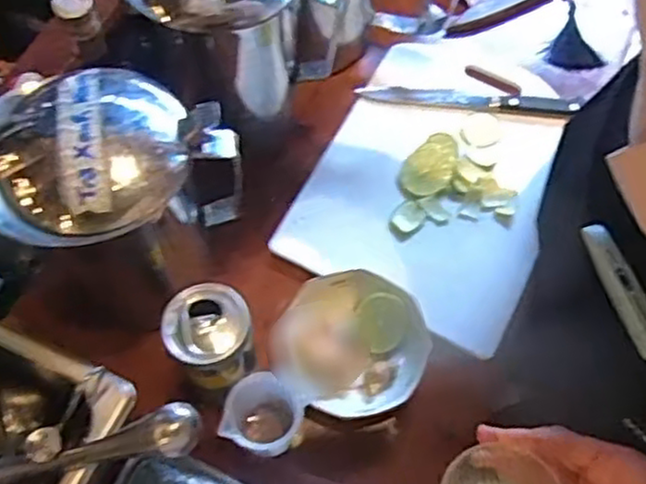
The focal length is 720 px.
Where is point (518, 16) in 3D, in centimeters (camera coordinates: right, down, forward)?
(21.1, -24.3, 77.1)

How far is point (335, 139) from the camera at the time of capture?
2.251ft

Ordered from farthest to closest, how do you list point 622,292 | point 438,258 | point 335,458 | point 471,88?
point 471,88, point 438,258, point 335,458, point 622,292

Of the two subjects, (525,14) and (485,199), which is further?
(525,14)

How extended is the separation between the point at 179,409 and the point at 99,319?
28.7 centimetres

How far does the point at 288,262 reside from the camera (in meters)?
0.638

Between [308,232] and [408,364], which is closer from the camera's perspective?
[408,364]

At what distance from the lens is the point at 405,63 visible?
2.421ft

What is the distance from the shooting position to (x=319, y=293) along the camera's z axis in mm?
599

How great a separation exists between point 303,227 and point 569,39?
36.9 cm

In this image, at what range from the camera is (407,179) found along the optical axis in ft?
2.197

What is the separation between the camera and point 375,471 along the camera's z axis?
578 mm

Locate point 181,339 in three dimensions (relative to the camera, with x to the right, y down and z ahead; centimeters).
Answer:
(-9.1, 6.3, 47.0)

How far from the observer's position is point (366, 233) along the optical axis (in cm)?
65.6

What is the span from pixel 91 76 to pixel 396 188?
30.6 cm

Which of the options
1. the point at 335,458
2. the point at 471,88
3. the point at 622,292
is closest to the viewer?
the point at 622,292

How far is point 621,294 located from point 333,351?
0.260m

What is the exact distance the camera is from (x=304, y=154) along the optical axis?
688mm

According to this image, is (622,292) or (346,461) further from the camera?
(346,461)

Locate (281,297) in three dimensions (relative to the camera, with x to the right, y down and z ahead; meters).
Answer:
(-0.037, 0.050, 0.650)

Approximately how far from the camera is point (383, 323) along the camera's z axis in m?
0.597

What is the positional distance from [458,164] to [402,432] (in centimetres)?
25.0

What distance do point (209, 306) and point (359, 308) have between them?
16.1 centimetres
